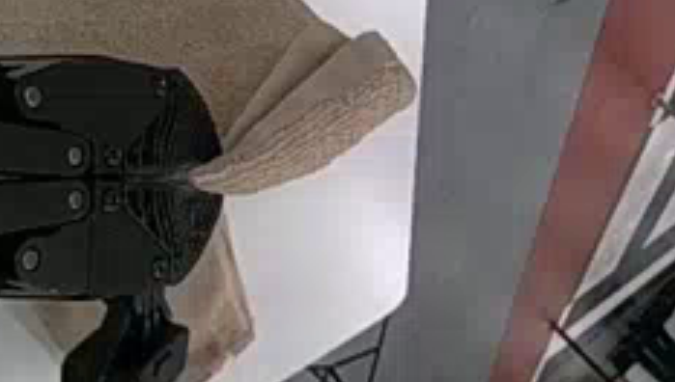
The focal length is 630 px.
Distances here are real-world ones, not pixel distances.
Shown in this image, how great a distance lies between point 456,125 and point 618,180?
200.6 cm

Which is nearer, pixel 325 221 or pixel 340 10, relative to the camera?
pixel 340 10

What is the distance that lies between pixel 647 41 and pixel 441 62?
4.436ft

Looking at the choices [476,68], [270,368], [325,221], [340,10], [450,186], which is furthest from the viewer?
[450,186]

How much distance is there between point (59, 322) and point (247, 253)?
0.588ft

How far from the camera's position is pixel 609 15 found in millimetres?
2426

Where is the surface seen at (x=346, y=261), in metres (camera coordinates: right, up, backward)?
(0.013, -0.089, -0.801)

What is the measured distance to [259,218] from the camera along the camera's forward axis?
648 mm

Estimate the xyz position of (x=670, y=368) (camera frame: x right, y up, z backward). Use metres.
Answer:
(4.119, -2.225, -7.291)

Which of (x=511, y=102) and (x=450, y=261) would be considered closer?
(x=511, y=102)

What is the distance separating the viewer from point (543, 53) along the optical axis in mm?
2355

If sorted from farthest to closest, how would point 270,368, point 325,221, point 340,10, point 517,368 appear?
point 517,368, point 270,368, point 325,221, point 340,10

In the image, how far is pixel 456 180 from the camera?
2.633 meters

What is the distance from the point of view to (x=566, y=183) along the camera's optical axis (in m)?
3.366

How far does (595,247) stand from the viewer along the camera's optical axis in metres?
4.503

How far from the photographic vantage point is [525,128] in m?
2.683

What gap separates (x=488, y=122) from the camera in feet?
8.104

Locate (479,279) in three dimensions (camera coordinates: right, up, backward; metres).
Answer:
(0.826, -0.513, -3.575)

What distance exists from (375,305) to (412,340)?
2.786 m

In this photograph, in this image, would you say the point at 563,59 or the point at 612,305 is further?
the point at 612,305

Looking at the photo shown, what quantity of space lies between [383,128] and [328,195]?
95 millimetres

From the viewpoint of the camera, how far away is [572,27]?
234.0cm

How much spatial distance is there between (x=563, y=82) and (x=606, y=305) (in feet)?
13.855
